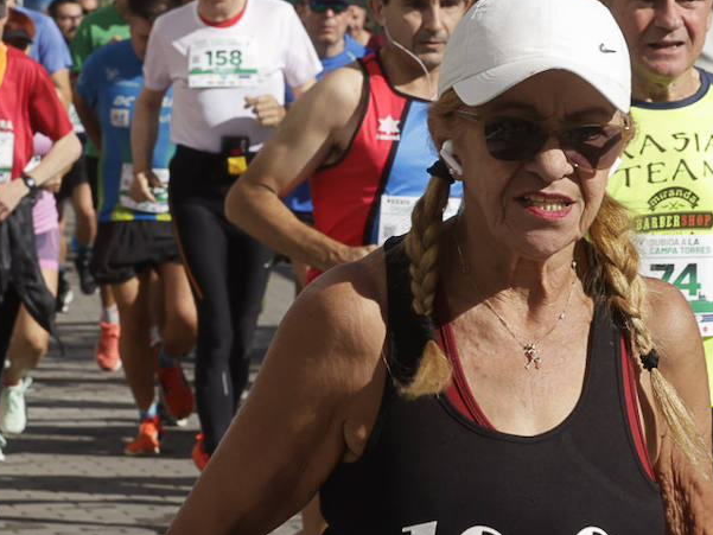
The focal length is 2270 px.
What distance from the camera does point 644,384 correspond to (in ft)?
9.42

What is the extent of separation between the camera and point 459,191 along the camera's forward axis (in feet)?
20.2

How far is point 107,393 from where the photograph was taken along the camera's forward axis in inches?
496

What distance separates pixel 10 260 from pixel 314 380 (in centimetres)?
621

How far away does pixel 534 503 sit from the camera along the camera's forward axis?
8.89 feet

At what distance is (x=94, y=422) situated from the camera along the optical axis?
11483 mm

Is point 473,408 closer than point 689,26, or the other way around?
point 473,408

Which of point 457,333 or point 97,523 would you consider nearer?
point 457,333

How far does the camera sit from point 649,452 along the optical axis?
286cm

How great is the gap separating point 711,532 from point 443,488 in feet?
1.44

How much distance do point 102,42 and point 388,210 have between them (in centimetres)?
737

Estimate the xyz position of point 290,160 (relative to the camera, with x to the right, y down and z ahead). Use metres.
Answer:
(-0.18, -0.28, 6.07)

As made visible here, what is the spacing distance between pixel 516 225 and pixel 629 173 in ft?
7.92

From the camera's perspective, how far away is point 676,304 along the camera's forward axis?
9.84 feet

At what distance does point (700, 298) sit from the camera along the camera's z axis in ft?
16.9

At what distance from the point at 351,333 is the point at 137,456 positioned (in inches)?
308

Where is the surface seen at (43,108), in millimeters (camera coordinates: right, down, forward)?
(-1265, -644, 9257)

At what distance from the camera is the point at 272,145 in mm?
6125

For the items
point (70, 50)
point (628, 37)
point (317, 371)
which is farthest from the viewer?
point (70, 50)

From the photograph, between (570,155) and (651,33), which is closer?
(570,155)

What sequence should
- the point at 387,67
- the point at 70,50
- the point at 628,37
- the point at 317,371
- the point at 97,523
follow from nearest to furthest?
1. the point at 317,371
2. the point at 628,37
3. the point at 387,67
4. the point at 97,523
5. the point at 70,50

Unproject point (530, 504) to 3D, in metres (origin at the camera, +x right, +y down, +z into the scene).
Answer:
(0.21, 0.28, 2.71)

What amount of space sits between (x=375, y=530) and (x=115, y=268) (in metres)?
8.04
